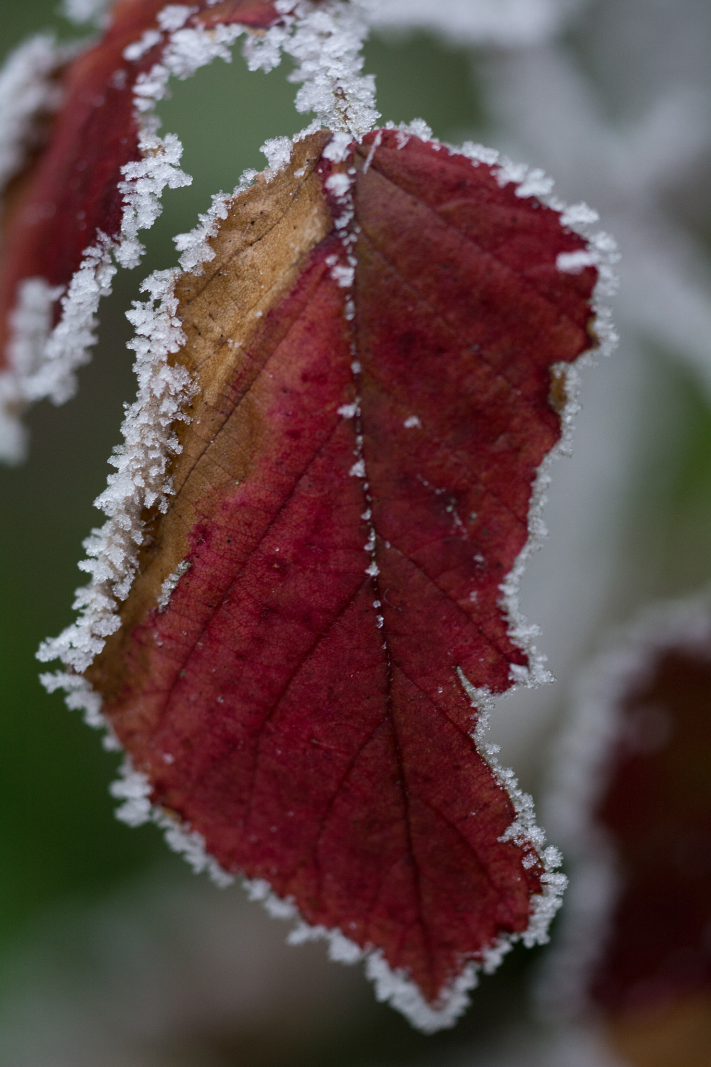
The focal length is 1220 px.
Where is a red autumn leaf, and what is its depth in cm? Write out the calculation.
Position in the image: (342, 546)
Edge pixels: (342, 950), (368, 137)
Size in pixels = sqrt((368 - 342)^2 + (950 - 137)^2) = 813 px
Physical size: about 4.9 cm
Distance from the camera = focal length * physical size / size in pixels = 1220 * 4.9 / 813 = 7.4 cm
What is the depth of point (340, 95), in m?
0.070
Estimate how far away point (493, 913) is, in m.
0.081
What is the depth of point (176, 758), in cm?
8.3
